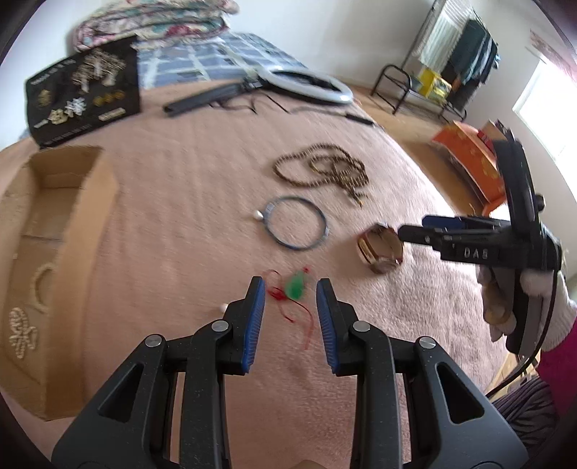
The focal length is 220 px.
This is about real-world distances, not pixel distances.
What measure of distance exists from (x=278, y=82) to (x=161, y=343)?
19.44 inches

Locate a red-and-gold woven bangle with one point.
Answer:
(380, 248)

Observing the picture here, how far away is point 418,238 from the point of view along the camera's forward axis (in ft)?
0.613

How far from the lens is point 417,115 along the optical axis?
5.762 ft

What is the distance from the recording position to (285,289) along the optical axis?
19.4cm

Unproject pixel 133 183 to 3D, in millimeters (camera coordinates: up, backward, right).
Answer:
(52, -212, -184)

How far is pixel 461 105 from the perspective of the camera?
1542mm

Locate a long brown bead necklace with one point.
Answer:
(322, 171)

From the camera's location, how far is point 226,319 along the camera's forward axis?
84 mm

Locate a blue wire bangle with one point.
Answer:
[296, 227]

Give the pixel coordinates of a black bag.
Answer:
[83,90]

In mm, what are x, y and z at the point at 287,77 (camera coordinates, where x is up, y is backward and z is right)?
(421, -521, -4)

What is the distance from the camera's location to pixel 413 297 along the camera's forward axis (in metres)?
0.223

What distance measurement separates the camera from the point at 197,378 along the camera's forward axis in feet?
0.163

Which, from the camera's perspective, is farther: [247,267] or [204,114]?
[204,114]

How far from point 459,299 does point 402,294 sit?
0.124 m

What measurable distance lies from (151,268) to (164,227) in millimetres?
46

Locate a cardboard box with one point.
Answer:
(90, 231)

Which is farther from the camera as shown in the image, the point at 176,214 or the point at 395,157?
the point at 395,157

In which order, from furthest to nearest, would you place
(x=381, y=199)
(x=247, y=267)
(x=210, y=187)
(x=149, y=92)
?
(x=149, y=92) → (x=381, y=199) → (x=210, y=187) → (x=247, y=267)

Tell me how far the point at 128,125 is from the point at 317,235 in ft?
1.133

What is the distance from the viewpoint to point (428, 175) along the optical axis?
1.094m
